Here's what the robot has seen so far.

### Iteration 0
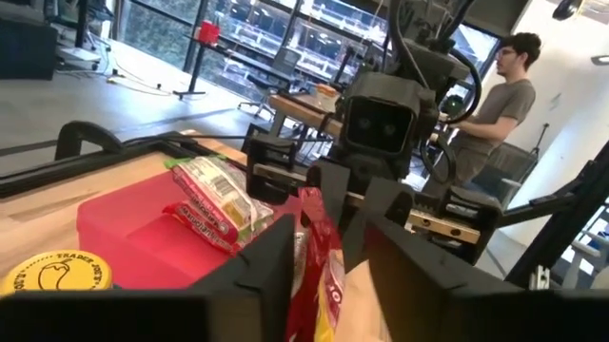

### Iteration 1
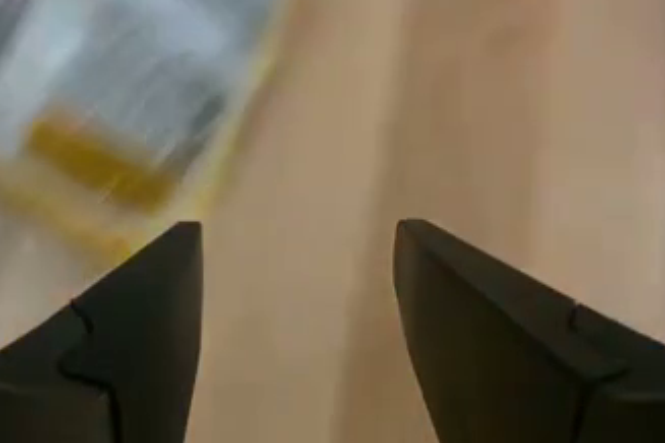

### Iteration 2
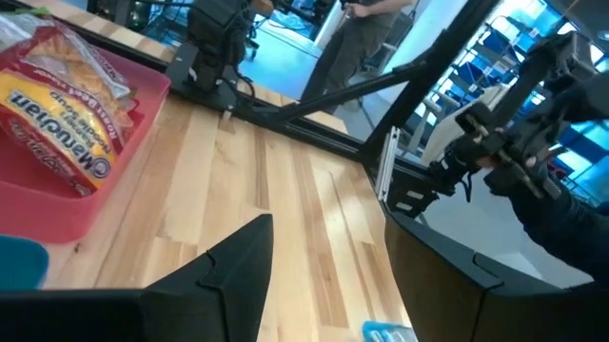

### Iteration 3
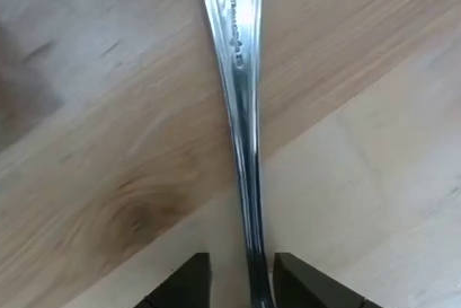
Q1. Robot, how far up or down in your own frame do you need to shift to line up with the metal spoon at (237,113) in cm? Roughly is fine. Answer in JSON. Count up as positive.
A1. {"up_cm": 5}

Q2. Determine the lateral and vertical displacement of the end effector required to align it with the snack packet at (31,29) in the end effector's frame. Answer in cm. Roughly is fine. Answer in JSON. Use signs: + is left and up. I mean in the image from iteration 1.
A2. {"left_cm": 5, "up_cm": 3}

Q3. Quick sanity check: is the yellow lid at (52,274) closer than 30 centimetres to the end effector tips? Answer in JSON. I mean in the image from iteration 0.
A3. {"result": true}

